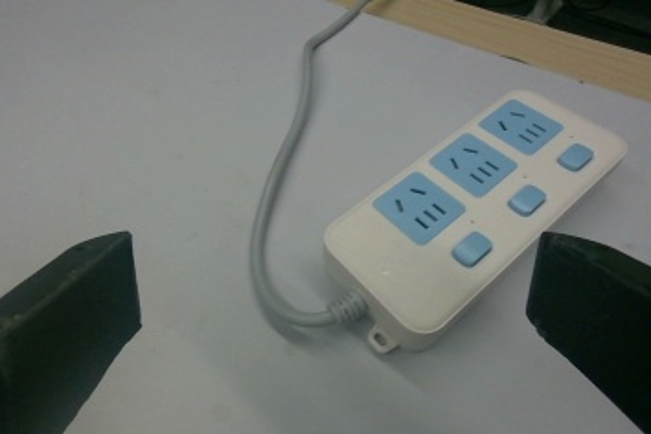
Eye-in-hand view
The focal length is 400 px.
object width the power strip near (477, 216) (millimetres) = 73
